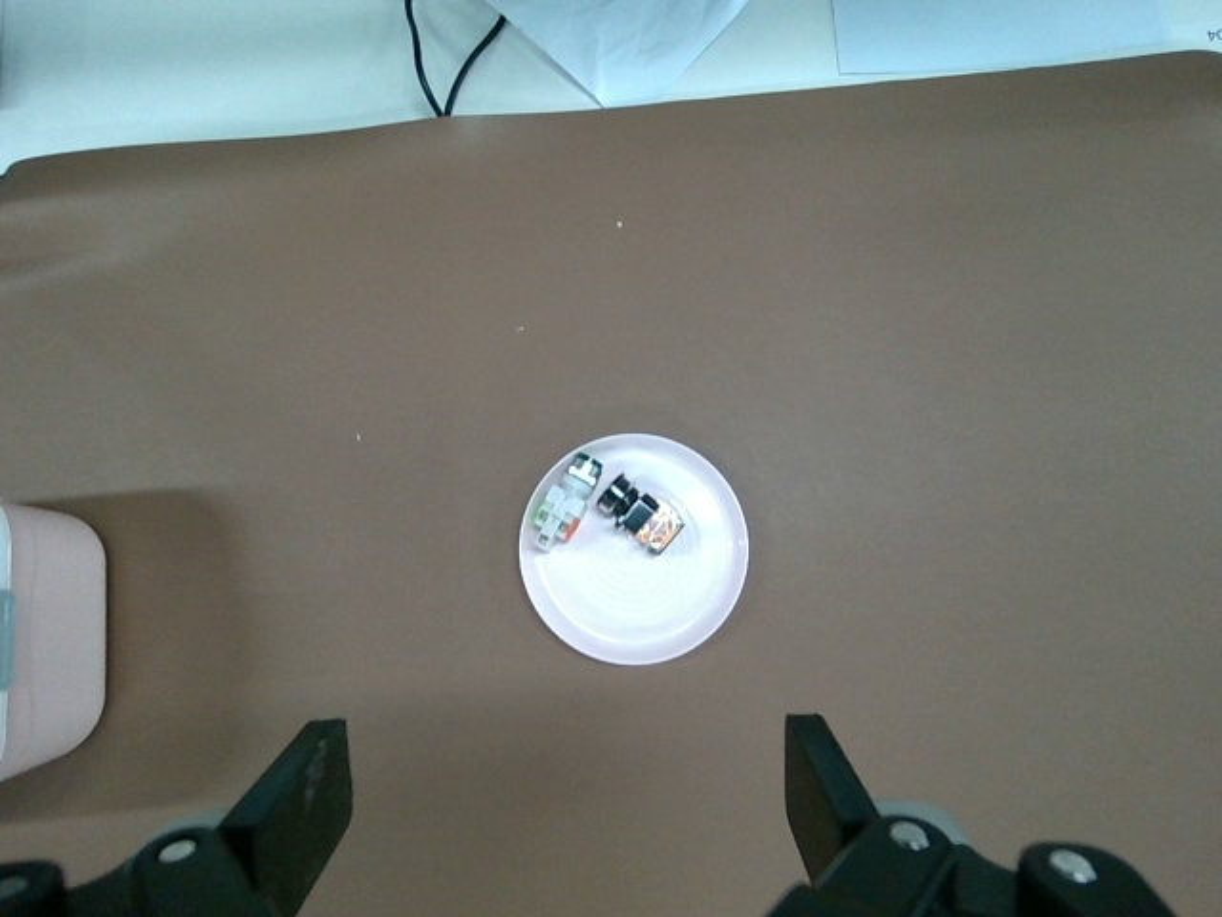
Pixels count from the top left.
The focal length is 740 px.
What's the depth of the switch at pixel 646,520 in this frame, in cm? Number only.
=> 59.4
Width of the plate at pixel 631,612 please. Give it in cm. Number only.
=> 18.5
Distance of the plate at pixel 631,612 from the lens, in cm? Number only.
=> 60.2
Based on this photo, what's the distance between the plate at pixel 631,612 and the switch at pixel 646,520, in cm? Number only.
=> 7.6
